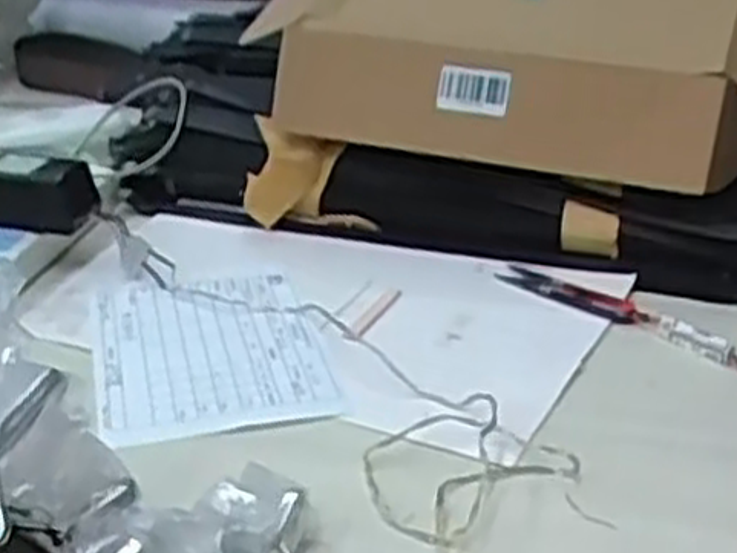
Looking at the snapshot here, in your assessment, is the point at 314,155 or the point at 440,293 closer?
the point at 440,293

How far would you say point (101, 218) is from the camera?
818 millimetres

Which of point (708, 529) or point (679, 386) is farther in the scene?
point (679, 386)

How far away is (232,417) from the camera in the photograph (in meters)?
0.635

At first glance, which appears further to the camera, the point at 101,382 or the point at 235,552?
the point at 101,382

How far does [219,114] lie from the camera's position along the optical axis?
0.971 m

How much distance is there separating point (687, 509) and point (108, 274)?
43.9 cm

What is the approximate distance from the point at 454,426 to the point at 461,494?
58 mm

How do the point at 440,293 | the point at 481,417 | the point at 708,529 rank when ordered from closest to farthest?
the point at 708,529 → the point at 481,417 → the point at 440,293

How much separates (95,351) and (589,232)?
0.348m

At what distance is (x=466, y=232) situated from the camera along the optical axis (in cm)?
81.6

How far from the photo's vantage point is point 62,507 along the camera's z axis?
390 mm

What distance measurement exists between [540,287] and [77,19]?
2.665 ft

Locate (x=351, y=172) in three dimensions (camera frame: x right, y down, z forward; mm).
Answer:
(-13, -79, 862)

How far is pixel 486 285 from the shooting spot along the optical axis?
787 millimetres

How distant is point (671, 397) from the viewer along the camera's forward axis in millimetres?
653

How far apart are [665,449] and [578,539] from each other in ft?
0.353

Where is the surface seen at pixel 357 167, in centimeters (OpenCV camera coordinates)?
(-0.8, -8.2, 85.9)

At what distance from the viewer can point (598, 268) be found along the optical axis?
2.588 feet

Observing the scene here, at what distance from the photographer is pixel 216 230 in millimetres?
887

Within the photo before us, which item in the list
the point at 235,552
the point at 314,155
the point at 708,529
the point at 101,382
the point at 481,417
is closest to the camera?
the point at 235,552

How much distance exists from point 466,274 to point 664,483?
0.258 m

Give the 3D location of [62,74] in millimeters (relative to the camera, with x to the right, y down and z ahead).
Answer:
(-348, -230, 1280)
